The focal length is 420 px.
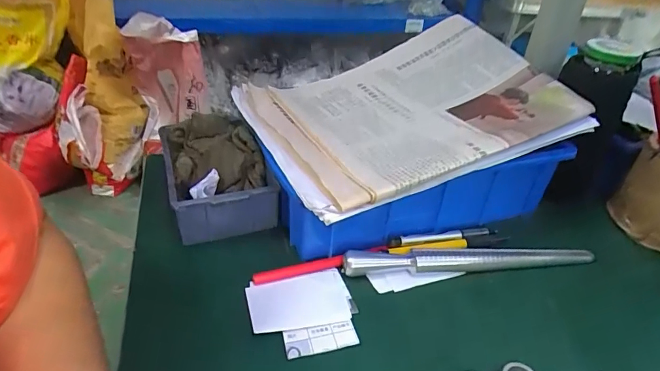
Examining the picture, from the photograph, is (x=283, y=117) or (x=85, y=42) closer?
(x=283, y=117)

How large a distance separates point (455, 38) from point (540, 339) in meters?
0.316

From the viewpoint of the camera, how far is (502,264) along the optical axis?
1.248 ft

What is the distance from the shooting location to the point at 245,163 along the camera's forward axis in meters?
0.428

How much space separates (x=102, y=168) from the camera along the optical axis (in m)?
1.494

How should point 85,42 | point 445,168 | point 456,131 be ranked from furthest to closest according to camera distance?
point 85,42 → point 456,131 → point 445,168

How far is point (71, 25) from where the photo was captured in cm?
160.9

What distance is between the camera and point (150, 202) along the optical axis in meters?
0.463

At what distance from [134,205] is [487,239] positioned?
1.580 m

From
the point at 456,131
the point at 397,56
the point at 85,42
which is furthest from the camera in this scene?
the point at 85,42

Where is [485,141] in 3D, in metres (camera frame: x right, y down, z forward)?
(0.130, -0.037, 0.352)

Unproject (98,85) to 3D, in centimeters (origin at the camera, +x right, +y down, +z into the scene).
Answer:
(-88.5, -38.3, 160.7)

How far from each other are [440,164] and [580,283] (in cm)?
19.2

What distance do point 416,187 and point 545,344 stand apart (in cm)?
16.4

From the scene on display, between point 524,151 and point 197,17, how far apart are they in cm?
241.7

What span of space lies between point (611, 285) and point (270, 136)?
1.131 ft

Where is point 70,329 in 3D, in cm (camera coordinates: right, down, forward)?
(-15.6, 8.7, 25.3)

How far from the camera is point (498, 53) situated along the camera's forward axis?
0.443m

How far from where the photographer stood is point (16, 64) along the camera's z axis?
61.12 inches

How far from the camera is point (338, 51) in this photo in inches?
87.88

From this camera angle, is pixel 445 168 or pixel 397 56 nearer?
pixel 445 168

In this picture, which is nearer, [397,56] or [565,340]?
[565,340]

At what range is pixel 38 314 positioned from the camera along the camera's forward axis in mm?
249
